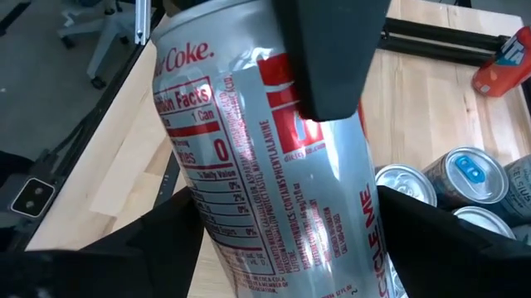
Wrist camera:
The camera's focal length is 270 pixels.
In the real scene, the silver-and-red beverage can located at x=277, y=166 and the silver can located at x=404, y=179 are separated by 20 centimetres, point to point.
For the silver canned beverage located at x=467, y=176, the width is 6 centimetres.
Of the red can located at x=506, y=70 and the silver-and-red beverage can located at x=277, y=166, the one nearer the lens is the silver-and-red beverage can.
